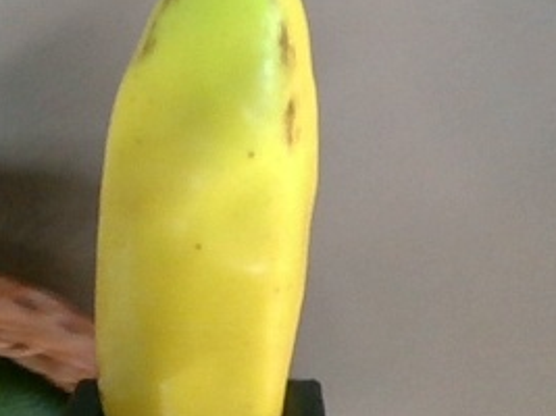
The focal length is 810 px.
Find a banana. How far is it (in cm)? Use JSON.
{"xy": [207, 198], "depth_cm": 13.2}
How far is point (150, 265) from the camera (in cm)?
13.6
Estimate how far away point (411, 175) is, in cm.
33.9
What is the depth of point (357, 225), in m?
0.346
